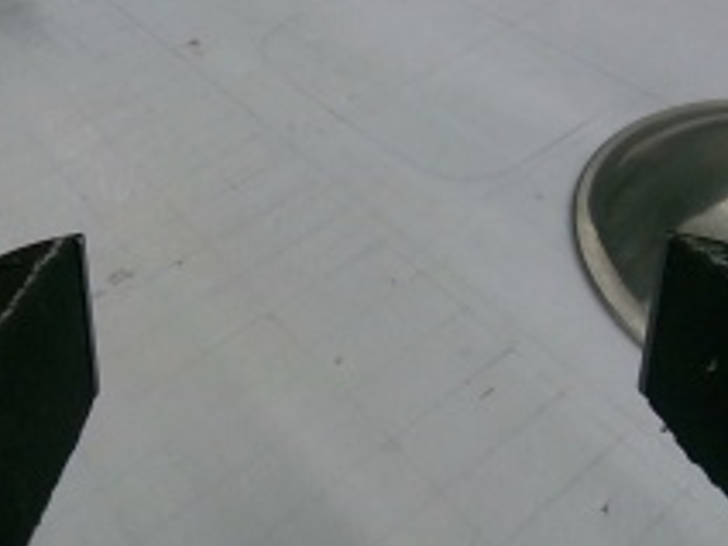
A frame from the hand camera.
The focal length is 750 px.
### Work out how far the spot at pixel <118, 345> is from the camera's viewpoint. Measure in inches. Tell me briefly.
I'd say 9.2 in.

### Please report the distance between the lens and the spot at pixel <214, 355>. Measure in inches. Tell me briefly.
Depth: 9.0 in.

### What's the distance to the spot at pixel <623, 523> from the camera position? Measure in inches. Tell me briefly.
Depth: 7.6 in.

